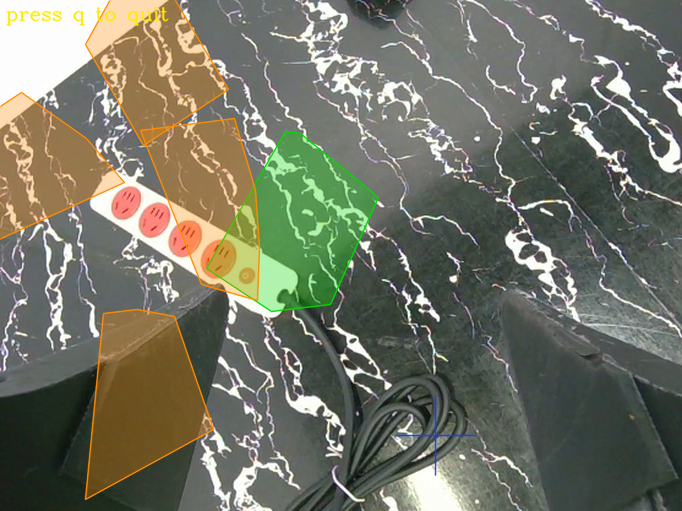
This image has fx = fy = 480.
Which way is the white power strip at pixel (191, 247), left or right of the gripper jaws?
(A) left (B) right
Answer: A
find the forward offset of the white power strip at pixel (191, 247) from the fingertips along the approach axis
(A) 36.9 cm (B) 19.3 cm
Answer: B
